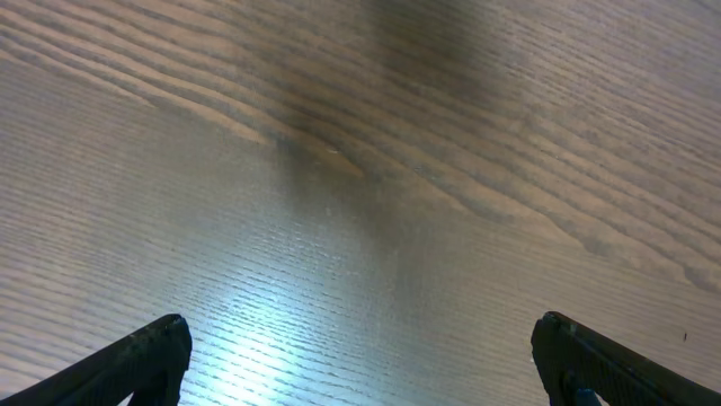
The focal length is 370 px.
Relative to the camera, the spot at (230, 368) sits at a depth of 9 in.
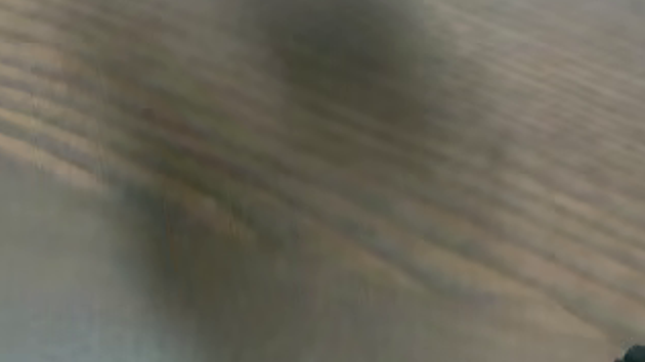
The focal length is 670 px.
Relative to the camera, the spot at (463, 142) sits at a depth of 12 in.
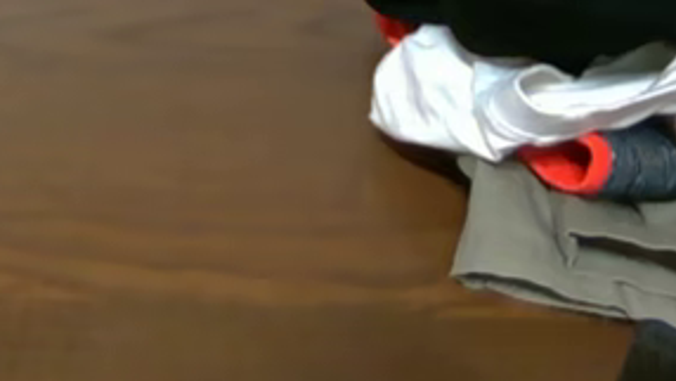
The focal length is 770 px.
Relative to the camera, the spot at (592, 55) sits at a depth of 13 in.
